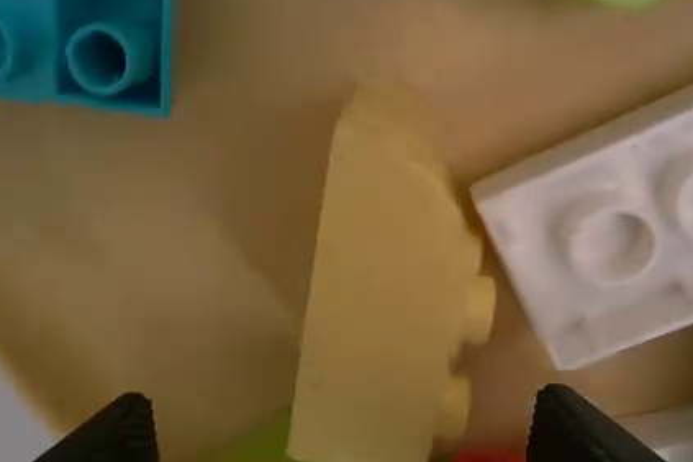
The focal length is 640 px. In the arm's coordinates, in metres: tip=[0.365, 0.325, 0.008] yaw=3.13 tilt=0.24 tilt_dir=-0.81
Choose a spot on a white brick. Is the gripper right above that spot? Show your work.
White brick: pixel (672, 187)
Where the gripper would land: (345, 425)
Error right in the picture: about 0.047 m
Error up in the picture: about 0.035 m
Picture right, in the arm's axes = (cos(yaw), sin(yaw)) = (cos(3.13), sin(3.13)) = (-1.000, 0.012)
Picture up, in the arm's axes = (-sin(yaw), cos(yaw)) = (-0.012, -1.000)
Move = error right * picture right + error up * picture up = 0.047 * (-1.000, 0.012) + 0.035 * (-0.012, -1.000) = (-0.047, -0.034) m
New position = tip + move = (0.365, 0.325) + (-0.047, -0.034) = (0.318, 0.291) m
Distance to move = sqrt((-0.047)^2 + (-0.034)^2) = 0.058 m
Lined up (within 0.02 m)? 0.058 >= 0.02, so no
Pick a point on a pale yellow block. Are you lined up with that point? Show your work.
Pale yellow block: pixel (377, 302)
Where the gripper would land: (345, 425)
Error right in the picture: about 0.006 m
Error up in the picture: about 0.023 m
Picture right, in the arm's axes = (cos(yaw), sin(yaw)) = (cos(3.13), sin(3.13)) = (-1.000, 0.012)
Picture up, in the arm's axes = (-sin(yaw), cos(yaw)) = (-0.012, -1.000)
Move = error right * picture right + error up * picture up = 0.006 * (-1.000, 0.012) + 0.023 * (-0.012, -1.000) = (-0.006, -0.023) m
New position = tip + move = (0.365, 0.325) + (-0.006, -0.023) = (0.359, 0.302) m
Distance to move = sqrt((-0.006)^2 + (-0.023)^2) = 0.024 m
Lined up (within 0.02 m)? 0.024 >= 0.02, so no
